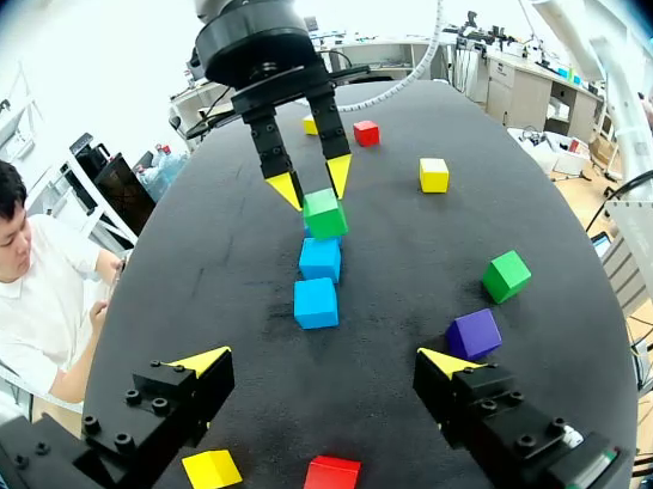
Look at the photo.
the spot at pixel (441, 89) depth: 0.53 m
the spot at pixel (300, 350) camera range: 0.19 m
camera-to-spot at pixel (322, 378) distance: 0.17 m
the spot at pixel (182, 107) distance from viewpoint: 2.24 m
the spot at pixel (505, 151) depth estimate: 0.32 m
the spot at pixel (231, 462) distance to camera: 0.13 m
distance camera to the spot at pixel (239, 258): 0.27 m
